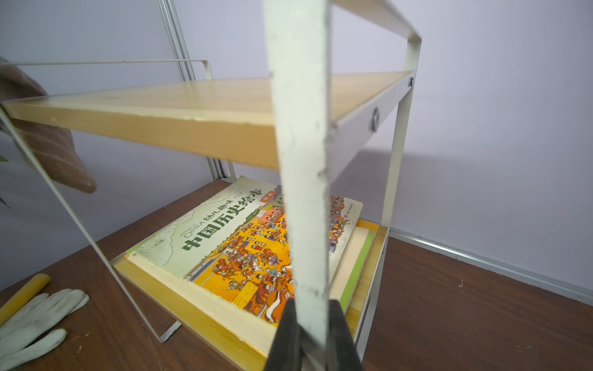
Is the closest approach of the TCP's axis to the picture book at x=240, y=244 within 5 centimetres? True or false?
False.
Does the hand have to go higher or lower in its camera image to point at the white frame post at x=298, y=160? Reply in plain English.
In the camera picture, the jaws need to travel toward the white frame post at x=298, y=160 by going up.
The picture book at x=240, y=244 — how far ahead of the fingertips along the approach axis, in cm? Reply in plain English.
Along the tool axis, the picture book at x=240, y=244 sits beyond the tool tip by 13.6 centimetres.
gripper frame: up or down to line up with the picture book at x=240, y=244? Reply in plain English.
To aim directly at the picture book at x=240, y=244, the end effector must shift, in its own frame, down.
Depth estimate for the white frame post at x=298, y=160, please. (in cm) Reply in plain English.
Measured from the camera, the white frame post at x=298, y=160 is 4.8 centimetres away.
